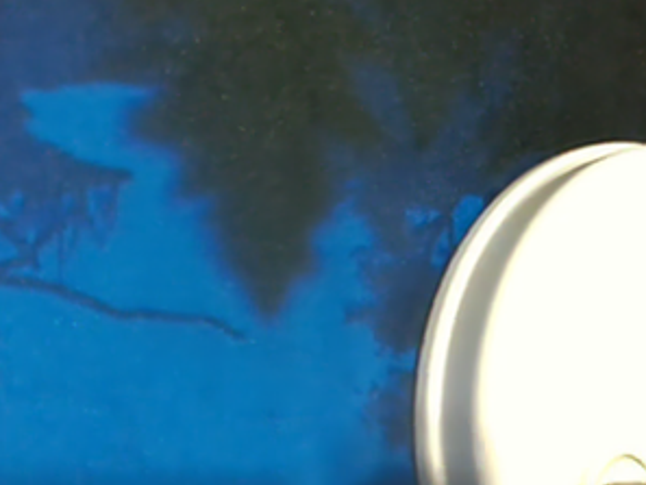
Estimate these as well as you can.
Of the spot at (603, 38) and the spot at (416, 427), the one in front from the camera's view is the spot at (416, 427).
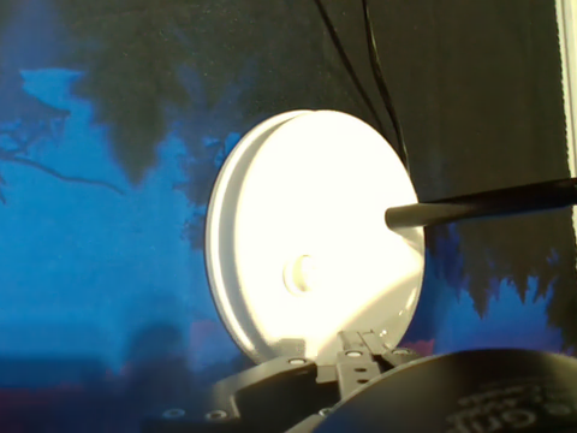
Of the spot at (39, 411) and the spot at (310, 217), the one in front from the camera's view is the spot at (39, 411).
